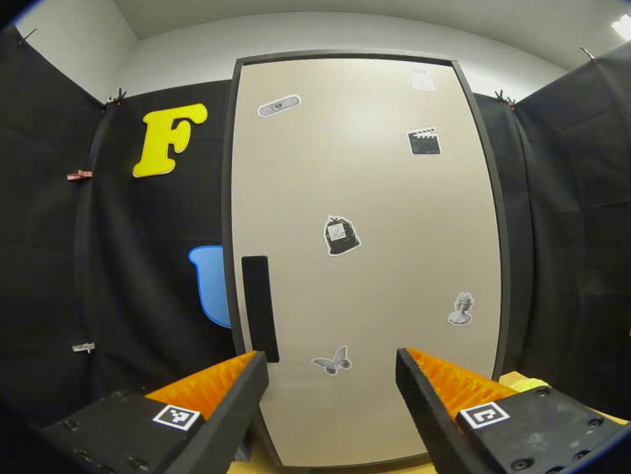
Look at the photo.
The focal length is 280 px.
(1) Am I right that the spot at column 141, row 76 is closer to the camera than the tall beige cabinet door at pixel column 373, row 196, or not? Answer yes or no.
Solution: no
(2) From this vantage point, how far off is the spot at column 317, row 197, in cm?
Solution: Estimated at 34.2 cm.
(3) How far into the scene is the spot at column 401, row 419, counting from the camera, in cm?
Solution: It's 31.2 cm away.
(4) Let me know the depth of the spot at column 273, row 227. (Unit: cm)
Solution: Approximately 34.0 cm.
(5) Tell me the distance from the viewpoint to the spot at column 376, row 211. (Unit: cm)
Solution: 33.7 cm from the camera.
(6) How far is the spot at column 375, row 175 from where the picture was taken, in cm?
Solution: It's 34.2 cm away.
